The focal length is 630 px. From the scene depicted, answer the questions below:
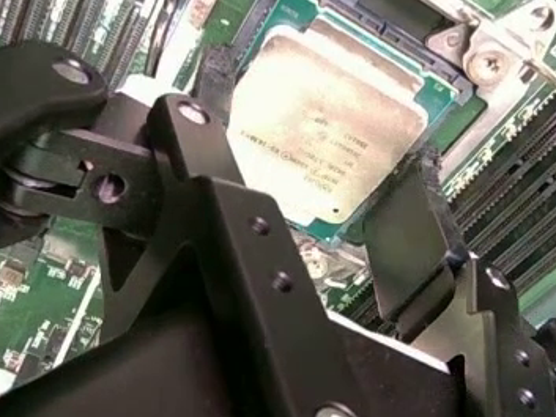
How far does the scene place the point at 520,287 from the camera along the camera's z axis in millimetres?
180

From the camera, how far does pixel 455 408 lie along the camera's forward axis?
9.1cm

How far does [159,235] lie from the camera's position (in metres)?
0.100

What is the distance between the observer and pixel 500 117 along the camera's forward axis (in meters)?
0.149

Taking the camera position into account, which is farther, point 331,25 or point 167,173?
point 331,25

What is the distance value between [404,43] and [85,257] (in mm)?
108

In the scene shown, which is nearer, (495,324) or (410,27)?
(495,324)

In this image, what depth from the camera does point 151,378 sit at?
6.9 centimetres

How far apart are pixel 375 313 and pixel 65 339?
0.103 metres

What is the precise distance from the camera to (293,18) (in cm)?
13.3

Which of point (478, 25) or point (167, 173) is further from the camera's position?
point (478, 25)

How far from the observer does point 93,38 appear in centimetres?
14.0

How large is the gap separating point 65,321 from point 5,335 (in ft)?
0.079

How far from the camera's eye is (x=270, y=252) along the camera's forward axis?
86mm

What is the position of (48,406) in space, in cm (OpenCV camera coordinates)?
(-2.3, 2.0, 6.0)

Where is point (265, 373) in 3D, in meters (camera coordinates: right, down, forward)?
(-0.001, 0.018, 0.069)

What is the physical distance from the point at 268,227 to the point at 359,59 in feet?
0.200

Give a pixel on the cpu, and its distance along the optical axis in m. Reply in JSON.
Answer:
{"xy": [325, 125], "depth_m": 0.144}
